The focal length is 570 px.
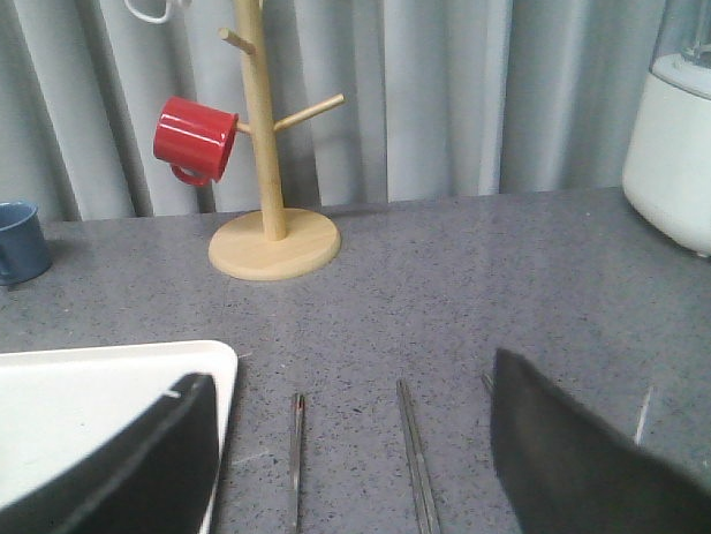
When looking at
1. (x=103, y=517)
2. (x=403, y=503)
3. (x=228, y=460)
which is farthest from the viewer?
(x=228, y=460)

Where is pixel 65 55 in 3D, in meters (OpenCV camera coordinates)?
(-0.320, -0.233, 0.621)

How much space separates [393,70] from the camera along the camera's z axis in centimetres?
64.7

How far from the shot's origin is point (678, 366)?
46.1 cm

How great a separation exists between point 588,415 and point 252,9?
1.618 ft

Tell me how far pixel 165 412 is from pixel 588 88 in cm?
71.5

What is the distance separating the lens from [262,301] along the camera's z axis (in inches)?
22.00

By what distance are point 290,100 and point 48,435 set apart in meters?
0.44

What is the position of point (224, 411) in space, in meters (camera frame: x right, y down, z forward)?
(-0.098, 0.107, 0.424)

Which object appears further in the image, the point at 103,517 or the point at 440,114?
the point at 440,114

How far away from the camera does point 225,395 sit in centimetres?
44.1

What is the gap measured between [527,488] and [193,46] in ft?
2.09

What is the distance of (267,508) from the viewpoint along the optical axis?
0.37 meters

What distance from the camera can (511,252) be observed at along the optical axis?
24.35 inches

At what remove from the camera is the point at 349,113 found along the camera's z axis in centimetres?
68.0

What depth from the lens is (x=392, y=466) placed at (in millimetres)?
390

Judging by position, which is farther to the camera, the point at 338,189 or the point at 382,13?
the point at 338,189

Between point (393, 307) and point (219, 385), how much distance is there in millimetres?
178

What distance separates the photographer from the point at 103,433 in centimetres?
42.2

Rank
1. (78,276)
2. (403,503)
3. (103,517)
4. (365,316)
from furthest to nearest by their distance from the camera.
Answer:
(78,276) → (365,316) → (403,503) → (103,517)

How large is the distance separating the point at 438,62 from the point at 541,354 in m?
0.36

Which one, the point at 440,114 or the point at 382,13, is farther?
the point at 440,114

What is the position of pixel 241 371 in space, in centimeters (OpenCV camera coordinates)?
(-9.5, 8.7, 47.3)
